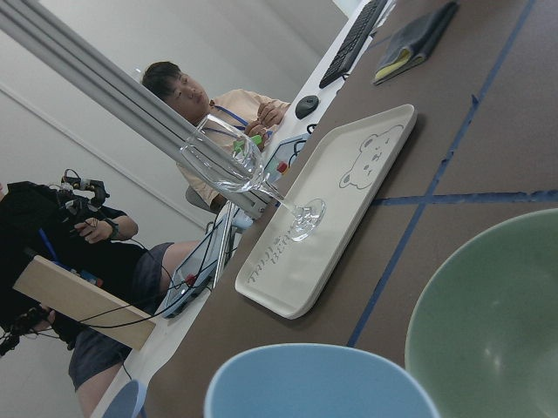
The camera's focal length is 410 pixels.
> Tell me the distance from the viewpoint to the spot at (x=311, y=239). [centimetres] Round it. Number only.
53
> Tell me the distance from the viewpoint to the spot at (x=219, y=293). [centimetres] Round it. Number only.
68
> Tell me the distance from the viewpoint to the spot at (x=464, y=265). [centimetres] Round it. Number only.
24
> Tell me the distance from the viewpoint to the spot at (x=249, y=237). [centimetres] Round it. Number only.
72
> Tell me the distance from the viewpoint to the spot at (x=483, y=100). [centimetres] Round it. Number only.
42
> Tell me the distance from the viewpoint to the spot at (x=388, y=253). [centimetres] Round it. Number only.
39
